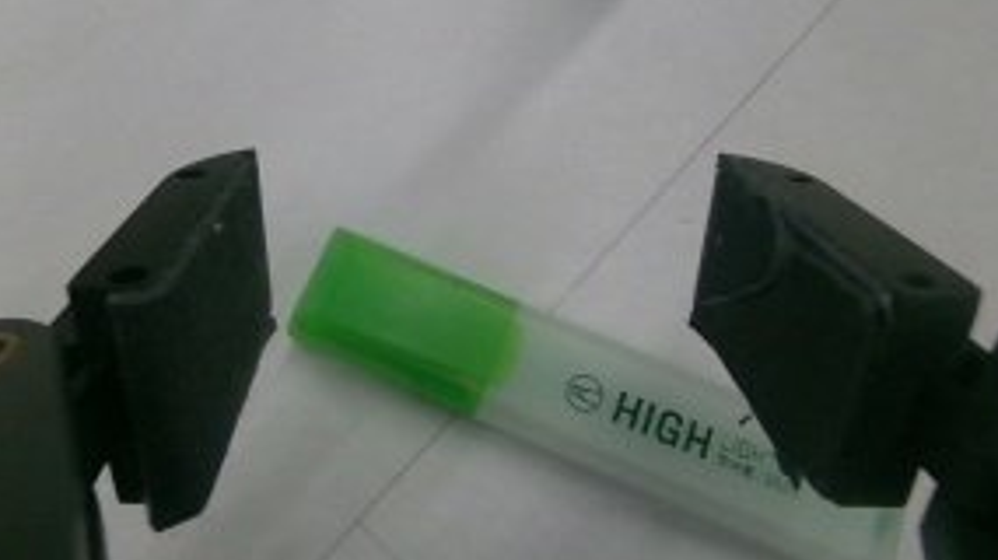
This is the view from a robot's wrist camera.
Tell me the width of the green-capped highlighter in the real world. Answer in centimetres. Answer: 2.3
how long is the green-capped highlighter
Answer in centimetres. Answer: 11.9
